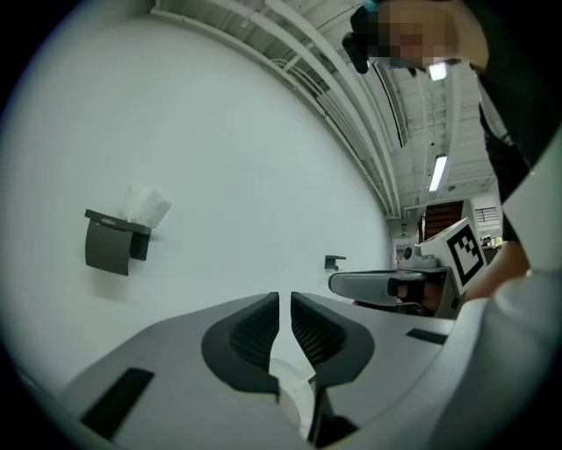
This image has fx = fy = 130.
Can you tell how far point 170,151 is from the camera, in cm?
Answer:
35.0 cm.
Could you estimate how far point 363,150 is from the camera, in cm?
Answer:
165.5 cm.
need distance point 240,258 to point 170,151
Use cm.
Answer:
48.2 cm.
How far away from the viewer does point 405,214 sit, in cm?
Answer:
346.8 cm.
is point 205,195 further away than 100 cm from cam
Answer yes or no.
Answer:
No.
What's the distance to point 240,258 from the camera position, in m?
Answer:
0.503 m.
